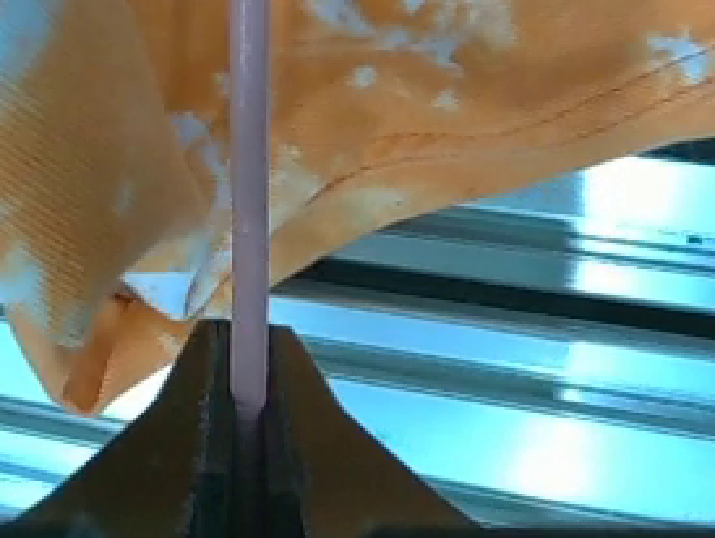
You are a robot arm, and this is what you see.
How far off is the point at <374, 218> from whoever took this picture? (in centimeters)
22.6 centimeters
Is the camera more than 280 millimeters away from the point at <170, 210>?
No
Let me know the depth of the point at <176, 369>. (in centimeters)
12.4 centimeters
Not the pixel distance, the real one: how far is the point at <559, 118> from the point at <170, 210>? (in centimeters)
10.3 centimeters
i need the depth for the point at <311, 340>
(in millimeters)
258 millimeters
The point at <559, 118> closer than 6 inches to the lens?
No
